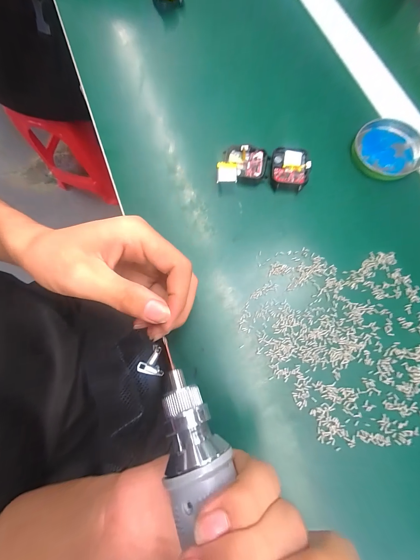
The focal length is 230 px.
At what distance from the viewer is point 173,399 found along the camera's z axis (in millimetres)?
121

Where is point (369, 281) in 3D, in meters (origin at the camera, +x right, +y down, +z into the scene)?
(0.147, 0.000, 0.218)

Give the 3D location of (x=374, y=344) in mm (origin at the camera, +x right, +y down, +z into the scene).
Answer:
(143, 56, 206)

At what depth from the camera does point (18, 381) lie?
0.250 metres

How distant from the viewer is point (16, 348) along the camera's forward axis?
0.258 m

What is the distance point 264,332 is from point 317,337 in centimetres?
4.6

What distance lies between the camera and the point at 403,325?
20.9 cm

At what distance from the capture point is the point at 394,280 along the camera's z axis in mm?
218

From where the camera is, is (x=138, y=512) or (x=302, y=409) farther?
(x=302, y=409)

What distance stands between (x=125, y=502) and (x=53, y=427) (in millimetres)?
205

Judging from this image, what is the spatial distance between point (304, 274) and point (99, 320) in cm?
27.4

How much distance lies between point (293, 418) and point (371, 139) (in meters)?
0.290

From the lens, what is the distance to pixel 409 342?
206 mm

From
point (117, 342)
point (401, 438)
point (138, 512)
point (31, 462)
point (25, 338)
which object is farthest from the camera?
point (117, 342)

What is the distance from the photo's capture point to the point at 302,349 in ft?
0.676

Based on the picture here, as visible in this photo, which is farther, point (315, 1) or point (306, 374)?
point (315, 1)

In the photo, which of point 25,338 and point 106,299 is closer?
point 106,299

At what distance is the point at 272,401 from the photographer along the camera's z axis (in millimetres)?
199

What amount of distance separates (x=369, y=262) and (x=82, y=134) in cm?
85.9

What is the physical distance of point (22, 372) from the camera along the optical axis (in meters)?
0.256

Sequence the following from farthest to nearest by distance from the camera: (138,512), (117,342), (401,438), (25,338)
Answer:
(117,342), (25,338), (401,438), (138,512)

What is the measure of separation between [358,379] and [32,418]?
0.329 m

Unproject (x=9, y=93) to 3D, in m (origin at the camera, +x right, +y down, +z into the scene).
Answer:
(-0.491, -0.458, 0.559)
